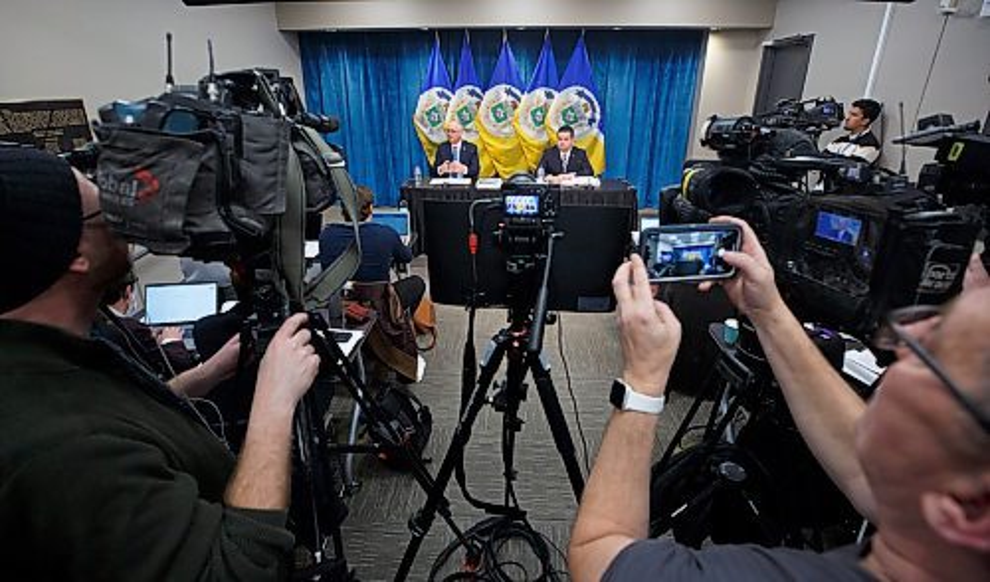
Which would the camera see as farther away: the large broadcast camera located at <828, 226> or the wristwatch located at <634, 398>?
The large broadcast camera
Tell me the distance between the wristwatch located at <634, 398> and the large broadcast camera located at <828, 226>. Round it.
70 centimetres
